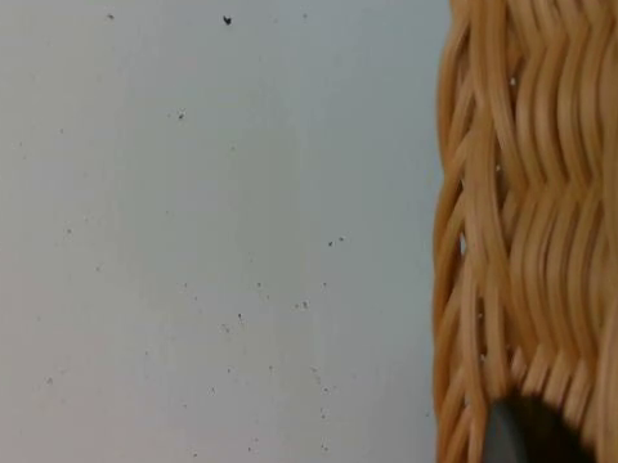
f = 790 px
3D dist the point at (222, 260) to the point at (45, 247) = 5.3 cm
distance camera to the point at (402, 185) = 27.8 cm
the point at (43, 425) observed depth = 21.3 cm
the point at (498, 118) depth value = 11.3 cm
